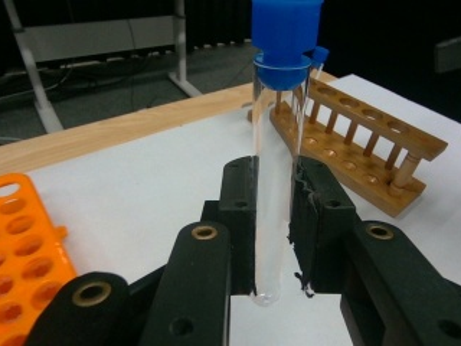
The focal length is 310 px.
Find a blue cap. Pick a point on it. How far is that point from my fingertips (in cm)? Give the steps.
Where the fingertips would meet: at (270, 194), depth ~ 11.4 cm
Blue cap: at (284, 18), depth ~ 5.6 cm
Ahead = object depth - fingertip depth = 5.6 - 11.4 = -5.8 cm
Right of the fingertips ~ -0.2 cm
Down from the fingertips ~ -3.6 cm
Straight-line distance = sqrt(ahead**2 + right**2 + down**2) = sqrt((-5.8)**2 + (-0.2)**2 + (-3.6)**2) = 6.8 cm
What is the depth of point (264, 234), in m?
0.089
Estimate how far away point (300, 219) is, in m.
0.088
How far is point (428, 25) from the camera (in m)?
0.972
